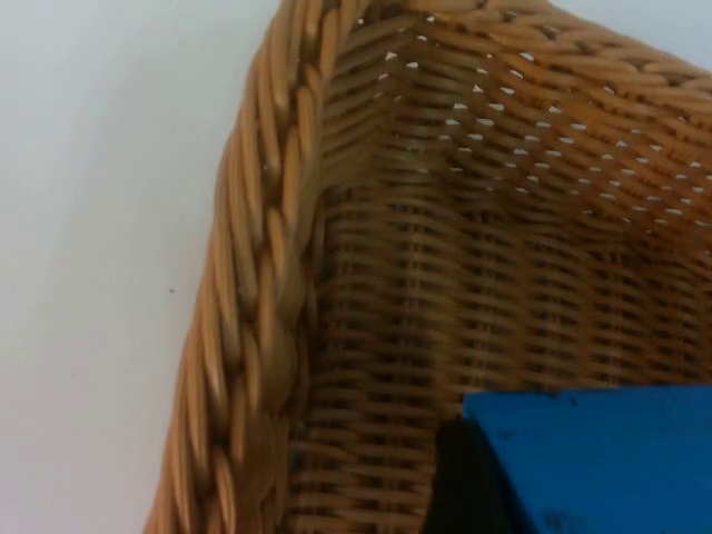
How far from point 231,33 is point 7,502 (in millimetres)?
140

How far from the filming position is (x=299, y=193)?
5.15 inches

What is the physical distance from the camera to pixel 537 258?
0.21 metres

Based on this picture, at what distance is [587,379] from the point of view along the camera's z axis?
21.0cm

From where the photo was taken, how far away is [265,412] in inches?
5.27

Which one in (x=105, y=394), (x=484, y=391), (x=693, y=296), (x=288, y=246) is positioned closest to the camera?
(x=288, y=246)

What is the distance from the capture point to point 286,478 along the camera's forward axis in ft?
0.56

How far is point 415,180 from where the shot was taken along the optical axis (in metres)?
0.20

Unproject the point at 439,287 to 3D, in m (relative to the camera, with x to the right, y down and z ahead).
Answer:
(0.023, 0.002, 0.198)

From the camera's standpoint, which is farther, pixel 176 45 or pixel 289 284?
pixel 176 45

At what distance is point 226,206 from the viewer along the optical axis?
0.410 feet

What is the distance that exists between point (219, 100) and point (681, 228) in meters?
0.15

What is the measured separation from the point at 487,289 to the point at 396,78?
0.230ft

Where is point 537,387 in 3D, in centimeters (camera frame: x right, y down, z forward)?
(5.3, 3.2, 20.4)

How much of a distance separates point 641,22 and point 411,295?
0.15 metres

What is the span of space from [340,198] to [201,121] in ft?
0.15

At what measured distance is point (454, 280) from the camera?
0.20m

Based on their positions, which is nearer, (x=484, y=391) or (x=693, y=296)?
(x=484, y=391)

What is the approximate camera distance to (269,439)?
0.15 meters

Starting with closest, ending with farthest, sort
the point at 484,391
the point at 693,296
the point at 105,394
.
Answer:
1. the point at 105,394
2. the point at 484,391
3. the point at 693,296

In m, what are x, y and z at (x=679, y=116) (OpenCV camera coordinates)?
(0.082, -0.042, 0.178)

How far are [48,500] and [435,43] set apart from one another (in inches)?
5.59

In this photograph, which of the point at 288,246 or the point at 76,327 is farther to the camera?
the point at 76,327
